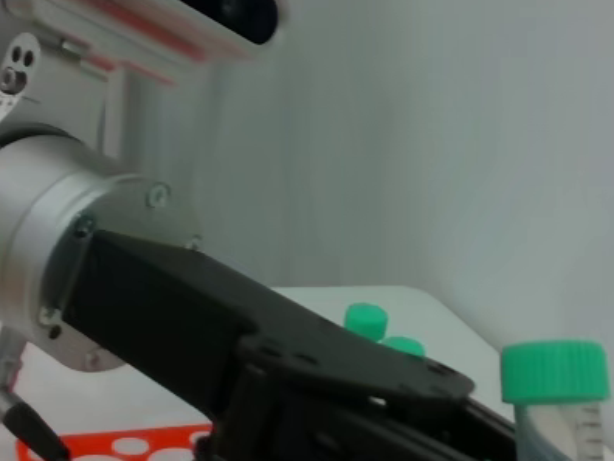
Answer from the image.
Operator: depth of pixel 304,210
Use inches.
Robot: 39.2
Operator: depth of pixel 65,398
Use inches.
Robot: 20.3
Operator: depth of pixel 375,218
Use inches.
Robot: 33.5
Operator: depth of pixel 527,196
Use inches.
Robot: 25.6
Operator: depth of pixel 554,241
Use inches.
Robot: 24.5
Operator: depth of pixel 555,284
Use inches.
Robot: 24.5
